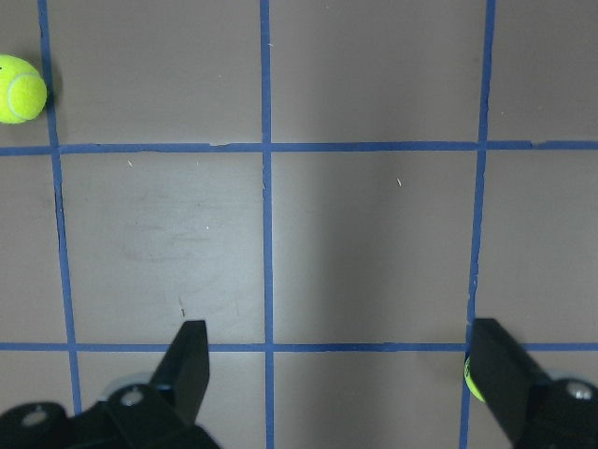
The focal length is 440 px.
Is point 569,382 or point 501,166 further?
point 501,166

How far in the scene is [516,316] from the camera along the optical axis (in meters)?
0.512

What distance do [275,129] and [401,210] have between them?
167mm

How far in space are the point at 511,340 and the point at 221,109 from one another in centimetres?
41.4

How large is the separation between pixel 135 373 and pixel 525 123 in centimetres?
53.5

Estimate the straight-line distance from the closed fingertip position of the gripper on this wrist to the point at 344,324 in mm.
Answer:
366

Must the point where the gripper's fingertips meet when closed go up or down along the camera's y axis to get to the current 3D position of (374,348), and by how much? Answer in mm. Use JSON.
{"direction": "down", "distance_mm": 110}

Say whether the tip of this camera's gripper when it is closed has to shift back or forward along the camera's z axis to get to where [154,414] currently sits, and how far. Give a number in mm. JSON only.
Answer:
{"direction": "back", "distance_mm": 67}

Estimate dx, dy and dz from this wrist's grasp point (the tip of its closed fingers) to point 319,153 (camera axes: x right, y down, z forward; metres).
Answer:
(0.002, -0.115, 0.325)

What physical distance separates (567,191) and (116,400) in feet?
1.709

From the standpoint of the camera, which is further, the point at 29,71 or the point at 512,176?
the point at 512,176

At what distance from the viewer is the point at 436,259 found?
50.2cm

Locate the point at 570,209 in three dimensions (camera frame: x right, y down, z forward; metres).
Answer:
(0.297, -0.016, 0.492)

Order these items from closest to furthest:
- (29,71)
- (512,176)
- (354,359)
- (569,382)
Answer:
(569,382)
(29,71)
(512,176)
(354,359)

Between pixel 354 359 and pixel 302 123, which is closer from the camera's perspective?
pixel 302 123

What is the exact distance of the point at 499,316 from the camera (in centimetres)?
51.2

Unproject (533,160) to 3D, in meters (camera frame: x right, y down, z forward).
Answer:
(0.252, -0.069, 0.484)

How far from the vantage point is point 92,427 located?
0.316 ft

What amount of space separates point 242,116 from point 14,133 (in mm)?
254

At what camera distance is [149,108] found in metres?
0.478

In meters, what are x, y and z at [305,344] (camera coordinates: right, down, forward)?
(-0.002, 0.145, 0.519)

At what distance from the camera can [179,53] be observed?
46.8 cm

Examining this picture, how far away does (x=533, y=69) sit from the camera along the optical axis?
0.469 metres

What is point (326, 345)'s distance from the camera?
51.9 cm

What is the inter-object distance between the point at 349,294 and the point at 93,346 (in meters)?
0.312

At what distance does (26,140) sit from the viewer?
0.484 m

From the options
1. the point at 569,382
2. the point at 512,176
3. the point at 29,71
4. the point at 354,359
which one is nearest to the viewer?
the point at 569,382
